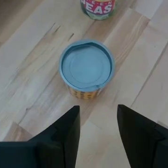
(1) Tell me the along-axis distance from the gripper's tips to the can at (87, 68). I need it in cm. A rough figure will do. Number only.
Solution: 8
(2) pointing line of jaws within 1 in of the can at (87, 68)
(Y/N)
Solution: Y
